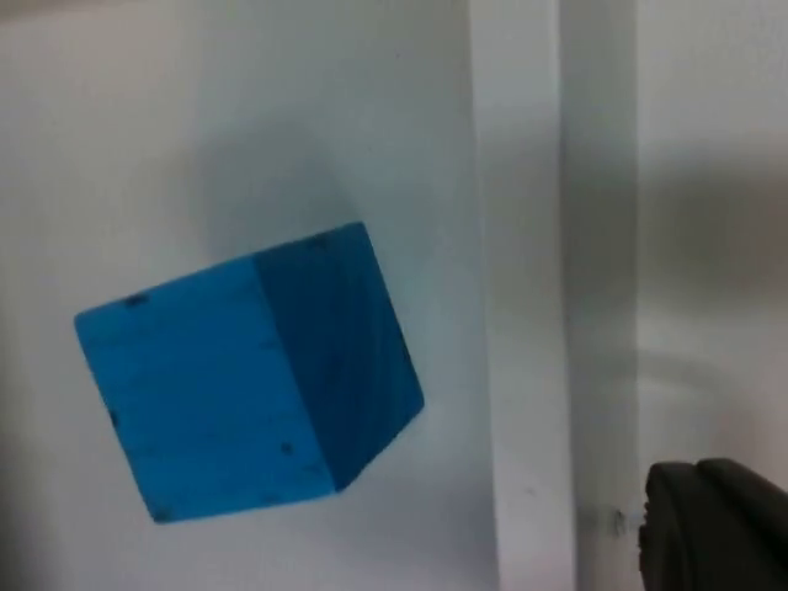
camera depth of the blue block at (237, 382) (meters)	0.152
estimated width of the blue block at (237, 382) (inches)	2.0
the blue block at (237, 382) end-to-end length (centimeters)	7.1
